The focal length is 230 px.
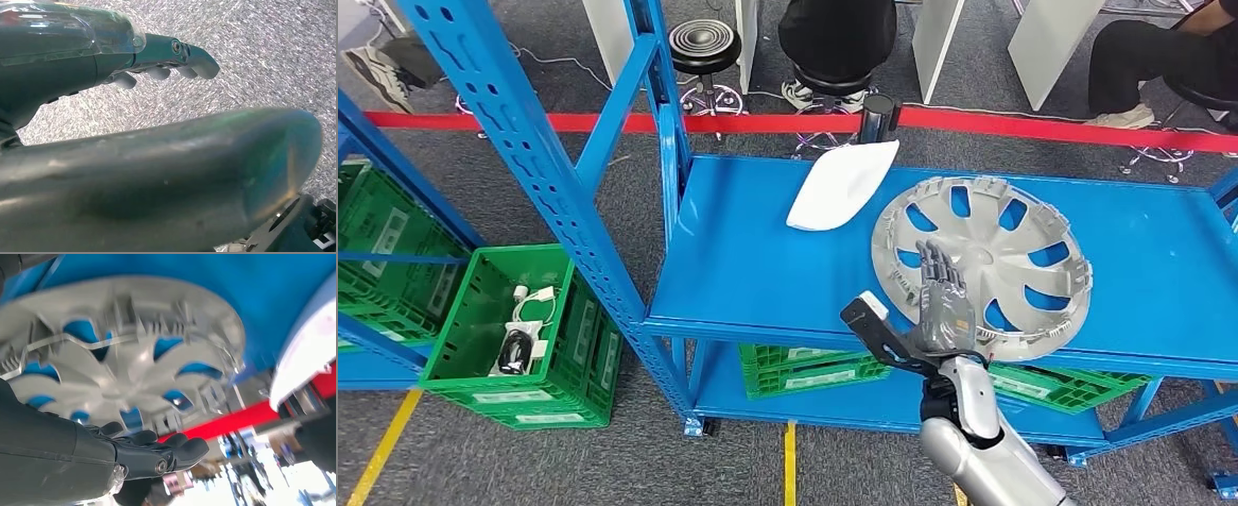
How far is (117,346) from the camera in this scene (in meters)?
0.258

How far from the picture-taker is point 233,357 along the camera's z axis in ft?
0.947

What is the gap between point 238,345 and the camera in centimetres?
32.4

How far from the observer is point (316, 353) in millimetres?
379

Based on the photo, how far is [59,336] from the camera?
0.630 ft

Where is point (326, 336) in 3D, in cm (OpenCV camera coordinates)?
(23.5, -6.5, 36.0)

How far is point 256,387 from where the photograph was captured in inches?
19.81

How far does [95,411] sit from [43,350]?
0.223m

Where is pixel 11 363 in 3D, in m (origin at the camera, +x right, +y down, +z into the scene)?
(-0.131, -0.014, 0.177)

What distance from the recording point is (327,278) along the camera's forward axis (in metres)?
0.265

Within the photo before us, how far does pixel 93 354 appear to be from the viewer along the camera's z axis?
261 mm

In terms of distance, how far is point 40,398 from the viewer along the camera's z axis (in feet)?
1.070

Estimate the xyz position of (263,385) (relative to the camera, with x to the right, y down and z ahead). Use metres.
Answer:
(0.199, 0.011, 0.498)
